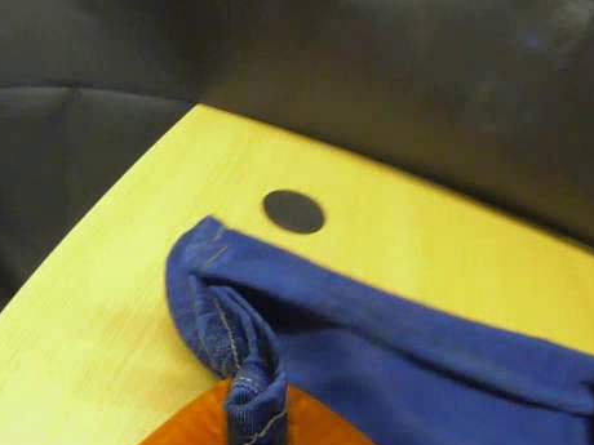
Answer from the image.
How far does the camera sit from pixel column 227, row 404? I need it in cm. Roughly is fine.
It's about 11 cm away.
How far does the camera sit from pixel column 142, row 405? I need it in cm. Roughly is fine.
It's about 14 cm away.
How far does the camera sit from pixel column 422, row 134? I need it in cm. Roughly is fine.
It's about 25 cm away.
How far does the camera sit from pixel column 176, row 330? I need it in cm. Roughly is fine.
It's about 16 cm away.
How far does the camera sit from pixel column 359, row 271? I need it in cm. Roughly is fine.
It's about 21 cm away.
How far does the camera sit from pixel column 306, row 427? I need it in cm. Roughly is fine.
It's about 10 cm away.
